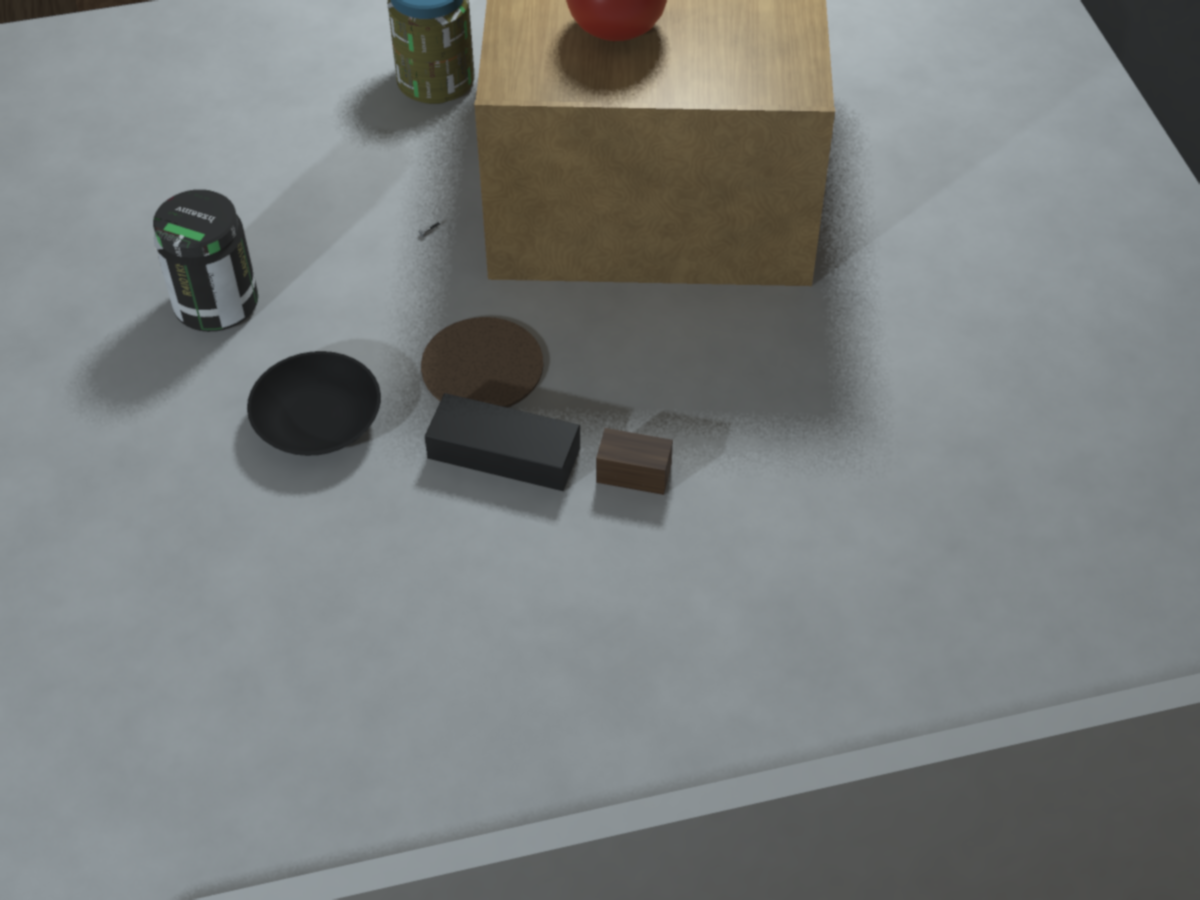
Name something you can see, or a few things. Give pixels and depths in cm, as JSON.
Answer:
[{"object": "block", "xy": [634, 461], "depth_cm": 137.8}, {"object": "box", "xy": [503, 441], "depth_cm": 139.3}]

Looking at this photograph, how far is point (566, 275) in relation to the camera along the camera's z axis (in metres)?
1.535

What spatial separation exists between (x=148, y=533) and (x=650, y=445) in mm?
399

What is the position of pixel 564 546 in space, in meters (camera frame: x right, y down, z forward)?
(-0.028, 0.075, 1.368)

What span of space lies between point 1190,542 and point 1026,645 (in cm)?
16.9

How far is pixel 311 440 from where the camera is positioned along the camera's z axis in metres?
1.428

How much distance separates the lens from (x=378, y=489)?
1.403 m

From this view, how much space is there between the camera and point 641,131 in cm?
140.1

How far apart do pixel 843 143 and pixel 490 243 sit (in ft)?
1.207

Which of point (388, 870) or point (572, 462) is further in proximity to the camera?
point (572, 462)

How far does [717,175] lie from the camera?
1.436 meters

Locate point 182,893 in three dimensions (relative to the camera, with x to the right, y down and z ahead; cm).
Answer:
(-28.3, 30.1, 119.4)

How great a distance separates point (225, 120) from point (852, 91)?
1.964 ft

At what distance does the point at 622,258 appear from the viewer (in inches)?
59.69

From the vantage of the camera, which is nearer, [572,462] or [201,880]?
[201,880]

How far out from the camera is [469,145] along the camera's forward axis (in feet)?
5.405

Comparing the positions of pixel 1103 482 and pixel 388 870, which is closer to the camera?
pixel 388 870

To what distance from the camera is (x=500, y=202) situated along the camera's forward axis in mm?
1468
